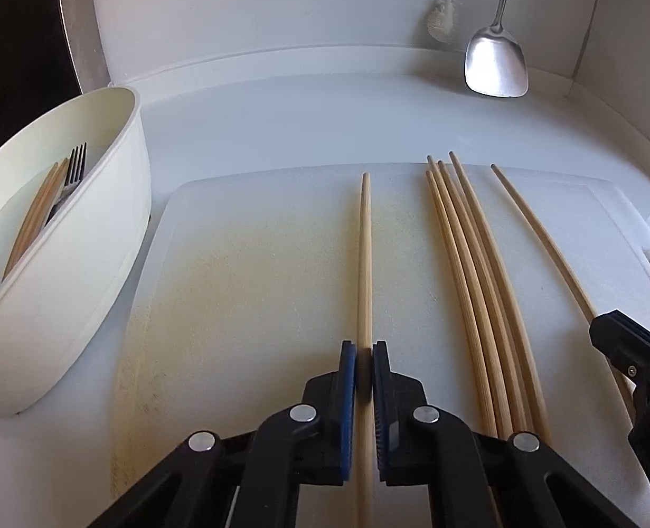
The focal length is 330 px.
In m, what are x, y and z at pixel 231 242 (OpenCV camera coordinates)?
(-0.053, -0.012, 0.177)

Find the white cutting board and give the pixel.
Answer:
(269,243)

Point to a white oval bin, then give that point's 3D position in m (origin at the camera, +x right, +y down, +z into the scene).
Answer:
[99,243], at (-0.113, -0.010, 0.132)

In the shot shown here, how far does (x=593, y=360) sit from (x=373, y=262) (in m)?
0.129

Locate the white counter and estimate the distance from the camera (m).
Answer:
(310, 118), 0.287 m

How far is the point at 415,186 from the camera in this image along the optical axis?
0.661ft

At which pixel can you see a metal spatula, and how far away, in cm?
(496, 59), 29.8 cm

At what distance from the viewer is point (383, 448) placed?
6.7 cm

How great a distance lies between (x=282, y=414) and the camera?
0.077 metres

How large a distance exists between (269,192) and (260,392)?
125 millimetres

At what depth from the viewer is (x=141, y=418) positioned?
0.382 feet

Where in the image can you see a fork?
(73, 176)

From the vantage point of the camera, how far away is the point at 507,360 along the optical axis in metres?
0.120

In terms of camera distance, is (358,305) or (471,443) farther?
(358,305)

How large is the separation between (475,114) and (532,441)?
1.124 ft

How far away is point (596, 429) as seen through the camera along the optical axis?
3.70 inches

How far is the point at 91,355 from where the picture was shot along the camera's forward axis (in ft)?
0.465

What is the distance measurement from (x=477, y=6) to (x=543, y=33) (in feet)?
0.441

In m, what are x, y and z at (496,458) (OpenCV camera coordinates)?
(0.039, 0.046, 0.058)

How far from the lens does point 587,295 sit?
14.2cm

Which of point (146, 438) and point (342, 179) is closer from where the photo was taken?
point (146, 438)

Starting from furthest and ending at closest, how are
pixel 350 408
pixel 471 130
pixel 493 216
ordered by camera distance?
pixel 471 130, pixel 493 216, pixel 350 408
